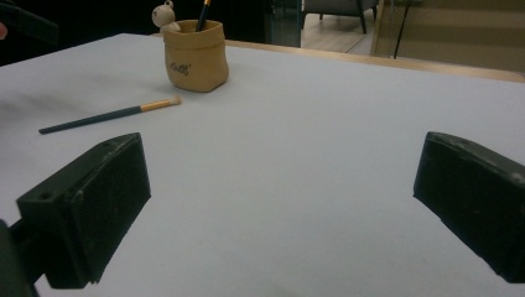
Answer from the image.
Side to side, the width of the tan pouch-shaped holder is about 7.9 centimeters.
The straight-line distance between the makeup brush near (108, 115) and the tan pouch-shaped holder near (195, 56) is 12.4 centimeters.
